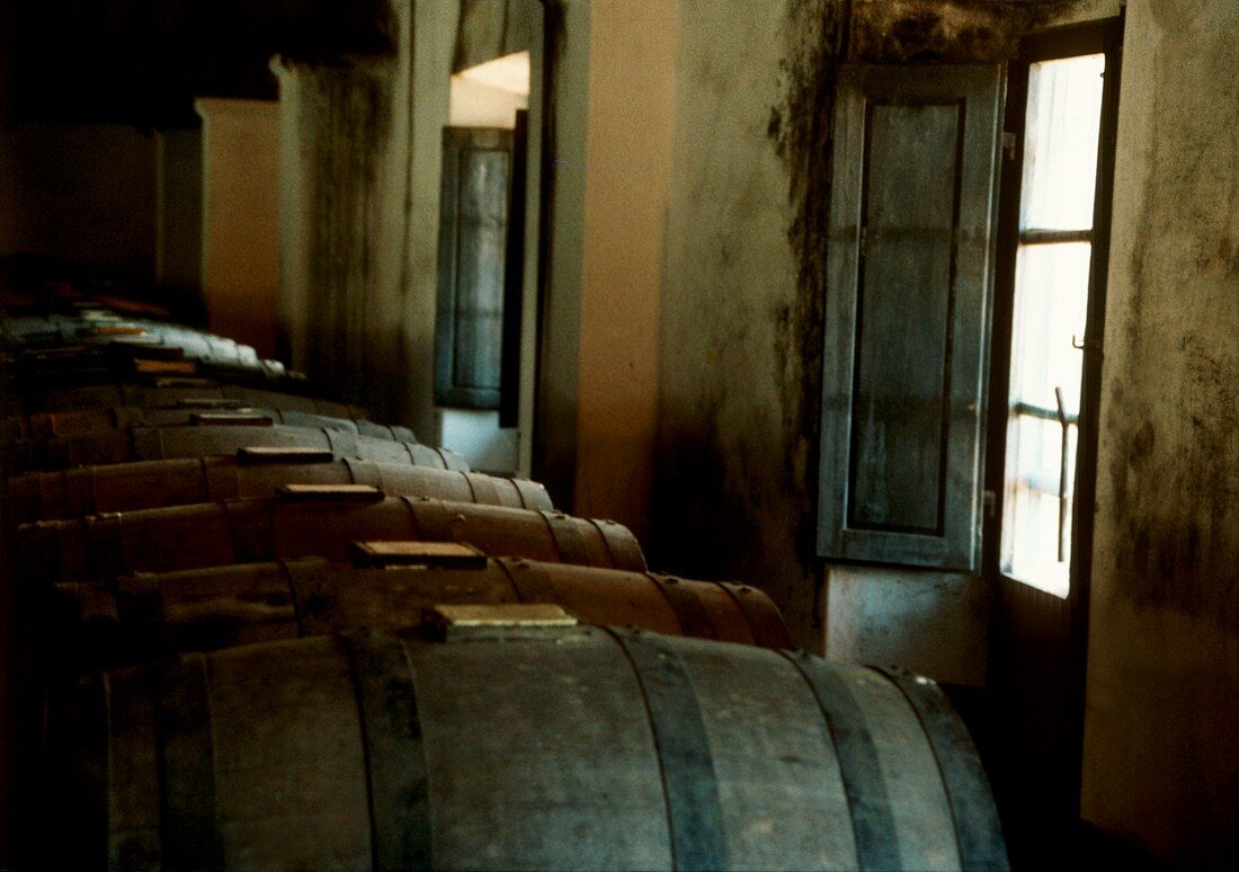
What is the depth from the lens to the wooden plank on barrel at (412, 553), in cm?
321.1
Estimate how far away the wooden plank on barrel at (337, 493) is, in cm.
396.5
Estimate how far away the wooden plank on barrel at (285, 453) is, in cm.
462.5
